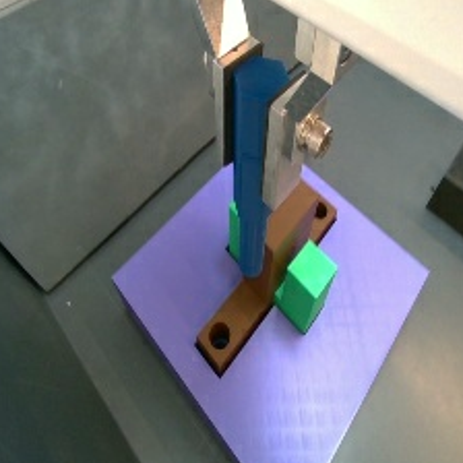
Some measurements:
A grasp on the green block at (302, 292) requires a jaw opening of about 3 centimetres.
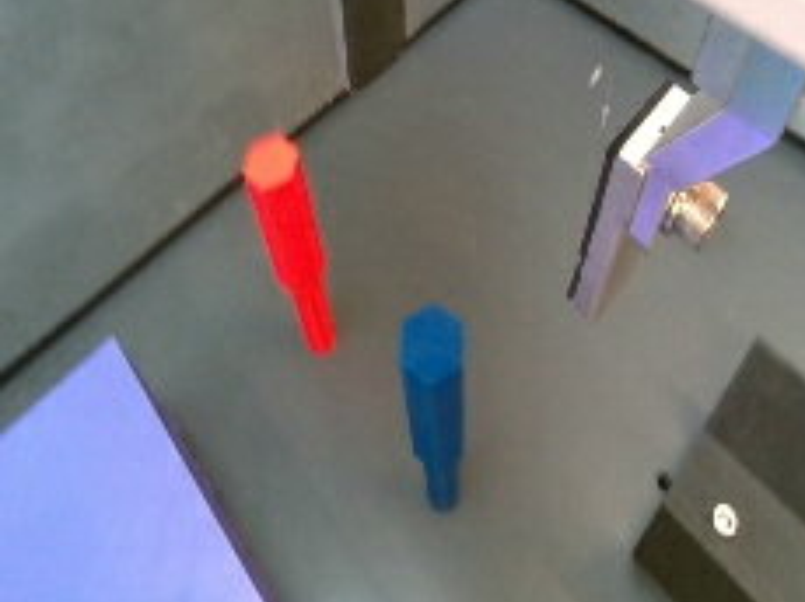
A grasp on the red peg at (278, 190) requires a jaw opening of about 2 centimetres.
